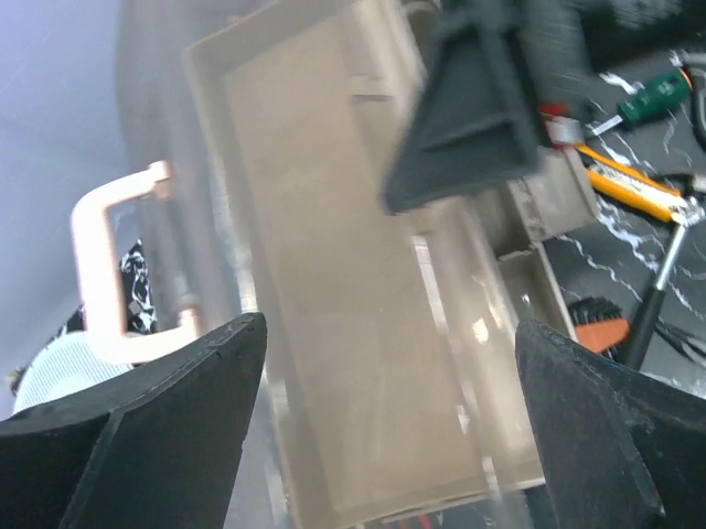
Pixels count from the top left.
How far does the screwdriver near <660, 98> sit to either side of the jaws? [inches] Use signs: + is right.
Answer: +9
fingertips—the cream handle near <94, 250> distance? [inches]
Answer: 8
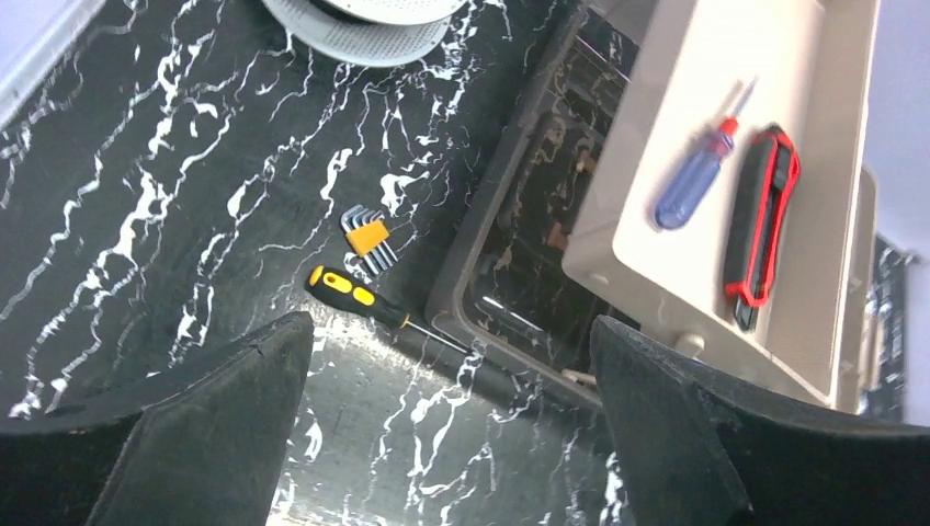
How far does the lid near <360, 43> sit to either side of the jaws? [inches] Use signs: + is right.
Answer: -3
fingertips—the black-and-yellow screwdriver near <333, 287> distance? [inches]
Answer: 9
